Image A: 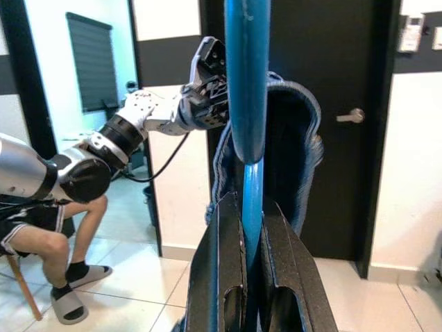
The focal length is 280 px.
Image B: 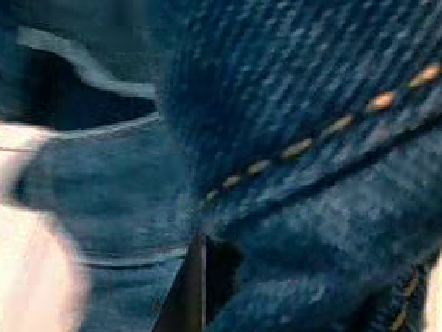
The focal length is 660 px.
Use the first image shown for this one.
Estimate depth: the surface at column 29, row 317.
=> Somewhere near 119.3 centimeters.
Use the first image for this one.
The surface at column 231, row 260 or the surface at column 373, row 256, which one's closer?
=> The surface at column 231, row 260, I think.
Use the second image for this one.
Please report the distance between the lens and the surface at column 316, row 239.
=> The depth is 5.9 centimeters.
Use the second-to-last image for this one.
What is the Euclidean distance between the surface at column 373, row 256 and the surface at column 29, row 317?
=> Close to 150.7 centimeters.
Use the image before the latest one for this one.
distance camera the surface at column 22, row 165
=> I'd estimate 31.6 centimeters.
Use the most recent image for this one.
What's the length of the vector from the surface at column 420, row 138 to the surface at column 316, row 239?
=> About 1.3 centimeters.
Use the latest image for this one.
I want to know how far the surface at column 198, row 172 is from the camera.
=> Roughly 6.7 centimeters.
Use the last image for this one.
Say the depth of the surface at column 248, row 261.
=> It's 6.4 centimeters away.
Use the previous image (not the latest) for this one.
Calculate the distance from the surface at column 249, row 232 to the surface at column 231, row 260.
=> About 1.1 centimeters, straight-line.
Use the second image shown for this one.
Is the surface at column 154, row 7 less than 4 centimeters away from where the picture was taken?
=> No.
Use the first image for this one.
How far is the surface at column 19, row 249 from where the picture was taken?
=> Approximately 105.8 centimeters.
